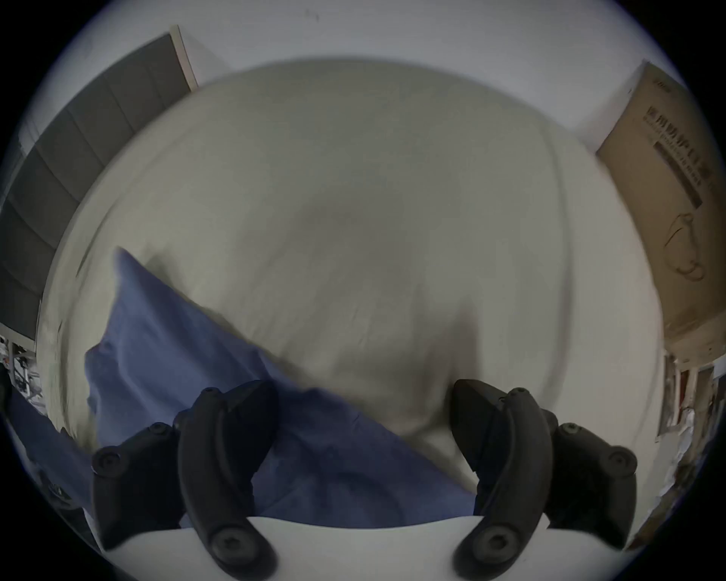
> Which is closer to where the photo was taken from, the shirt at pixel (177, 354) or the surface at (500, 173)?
The shirt at pixel (177, 354)
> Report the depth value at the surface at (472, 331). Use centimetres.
About 8.7 centimetres
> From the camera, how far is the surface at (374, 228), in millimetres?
About 104 millimetres
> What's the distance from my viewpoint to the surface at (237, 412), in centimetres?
About 6.2 centimetres
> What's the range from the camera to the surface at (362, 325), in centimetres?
About 8.6 centimetres
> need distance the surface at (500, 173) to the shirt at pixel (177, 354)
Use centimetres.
About 24.1 centimetres
